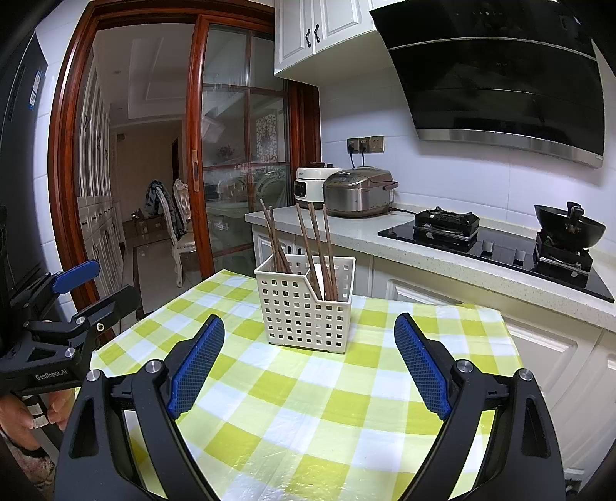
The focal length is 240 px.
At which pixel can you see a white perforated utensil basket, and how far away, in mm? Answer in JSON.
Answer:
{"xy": [305, 304], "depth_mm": 359}

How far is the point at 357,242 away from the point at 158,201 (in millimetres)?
2114

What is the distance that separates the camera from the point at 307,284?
341 millimetres

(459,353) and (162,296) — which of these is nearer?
(459,353)

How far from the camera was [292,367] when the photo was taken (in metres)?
0.355

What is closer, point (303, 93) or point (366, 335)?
point (366, 335)

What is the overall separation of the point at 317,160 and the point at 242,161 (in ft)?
1.629

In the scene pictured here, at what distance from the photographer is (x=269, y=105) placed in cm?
130.8

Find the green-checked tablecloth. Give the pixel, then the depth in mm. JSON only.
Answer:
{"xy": [308, 408], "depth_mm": 277}

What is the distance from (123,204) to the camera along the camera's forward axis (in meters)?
3.945

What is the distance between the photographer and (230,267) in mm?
1423

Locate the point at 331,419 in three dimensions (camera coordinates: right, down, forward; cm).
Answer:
(2.8, 21.6, 25.7)

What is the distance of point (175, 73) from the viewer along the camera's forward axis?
2457mm

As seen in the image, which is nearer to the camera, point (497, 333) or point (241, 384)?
point (241, 384)

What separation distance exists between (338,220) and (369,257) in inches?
11.87

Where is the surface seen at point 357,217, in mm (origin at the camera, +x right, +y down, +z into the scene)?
(207, -162, 1003)

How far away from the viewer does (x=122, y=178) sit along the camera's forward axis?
12.369 feet

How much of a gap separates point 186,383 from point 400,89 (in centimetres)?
137.1

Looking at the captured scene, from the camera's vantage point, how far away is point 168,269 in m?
2.683
